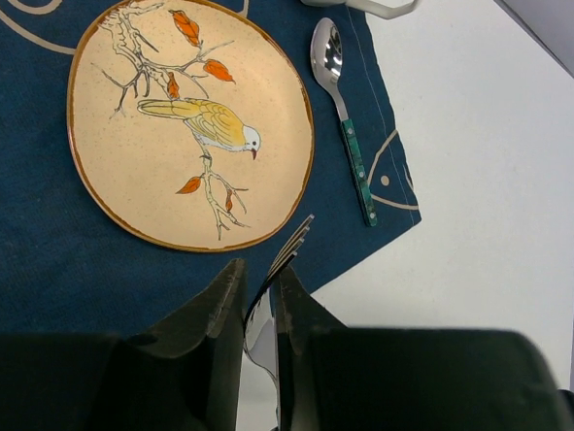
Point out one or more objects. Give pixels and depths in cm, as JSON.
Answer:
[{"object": "plate", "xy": [162, 181], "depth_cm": 28.4}, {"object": "blue placemat", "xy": [26, 248], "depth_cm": 23.8}]

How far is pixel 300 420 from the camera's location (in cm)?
5.5

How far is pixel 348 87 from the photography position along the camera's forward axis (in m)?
0.403

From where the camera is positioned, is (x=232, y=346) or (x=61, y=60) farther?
(x=61, y=60)

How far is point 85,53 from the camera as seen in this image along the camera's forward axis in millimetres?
245

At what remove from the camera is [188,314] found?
8.9 cm

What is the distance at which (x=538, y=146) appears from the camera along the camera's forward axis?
643 millimetres

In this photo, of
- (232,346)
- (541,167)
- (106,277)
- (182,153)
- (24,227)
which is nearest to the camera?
(232,346)

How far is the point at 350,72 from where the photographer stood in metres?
0.406

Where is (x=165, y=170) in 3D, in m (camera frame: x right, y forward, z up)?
(-0.092, 0.285, 0.034)

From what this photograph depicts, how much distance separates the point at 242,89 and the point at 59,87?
0.139 meters

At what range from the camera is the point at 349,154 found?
39.6cm

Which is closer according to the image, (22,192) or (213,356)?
(213,356)

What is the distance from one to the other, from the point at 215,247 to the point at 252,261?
0.049 meters

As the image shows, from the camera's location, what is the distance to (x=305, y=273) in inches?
14.24

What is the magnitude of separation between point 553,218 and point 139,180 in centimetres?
68.7

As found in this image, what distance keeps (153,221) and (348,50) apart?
275mm

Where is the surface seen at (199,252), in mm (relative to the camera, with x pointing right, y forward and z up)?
(-71, 303, -30)
